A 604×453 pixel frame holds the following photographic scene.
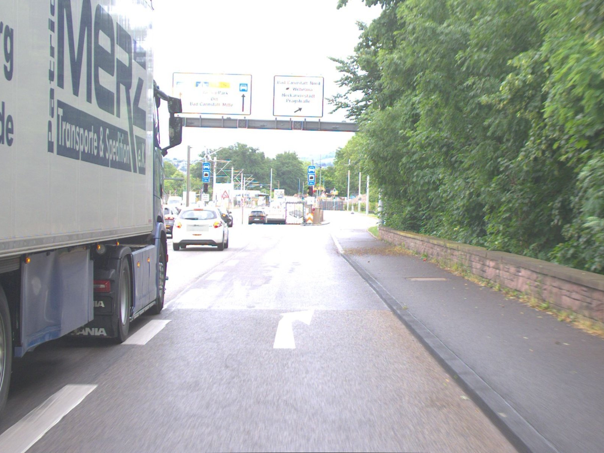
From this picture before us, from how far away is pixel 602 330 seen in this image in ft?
48.0

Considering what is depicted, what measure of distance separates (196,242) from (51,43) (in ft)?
109

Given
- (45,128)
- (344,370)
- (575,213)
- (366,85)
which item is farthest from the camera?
(366,85)

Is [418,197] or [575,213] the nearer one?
[575,213]

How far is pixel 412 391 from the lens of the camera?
10.7 m

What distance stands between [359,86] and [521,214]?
29843 millimetres

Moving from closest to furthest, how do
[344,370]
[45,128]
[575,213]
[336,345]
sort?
[45,128] < [344,370] < [336,345] < [575,213]

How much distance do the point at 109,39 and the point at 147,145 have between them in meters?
2.73

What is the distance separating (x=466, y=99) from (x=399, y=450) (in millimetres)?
19054

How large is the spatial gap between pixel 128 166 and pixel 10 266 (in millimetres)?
5013

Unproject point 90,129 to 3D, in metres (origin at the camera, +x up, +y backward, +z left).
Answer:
(0.82, -11.01, 1.80)

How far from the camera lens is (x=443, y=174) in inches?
1430

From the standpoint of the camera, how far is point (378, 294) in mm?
21795

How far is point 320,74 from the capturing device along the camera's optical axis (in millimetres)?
66843

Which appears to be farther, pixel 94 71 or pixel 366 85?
pixel 366 85

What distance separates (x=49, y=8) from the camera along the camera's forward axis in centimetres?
931

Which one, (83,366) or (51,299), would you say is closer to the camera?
(51,299)

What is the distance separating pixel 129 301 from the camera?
13.8 metres

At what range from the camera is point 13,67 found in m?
8.19

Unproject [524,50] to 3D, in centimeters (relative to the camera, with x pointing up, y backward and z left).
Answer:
(331, -2446, -421)

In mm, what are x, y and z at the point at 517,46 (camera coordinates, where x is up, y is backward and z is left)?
(3414, -24742, -4126)

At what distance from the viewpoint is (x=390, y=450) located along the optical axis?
26.5 ft

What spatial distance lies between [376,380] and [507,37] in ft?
45.9
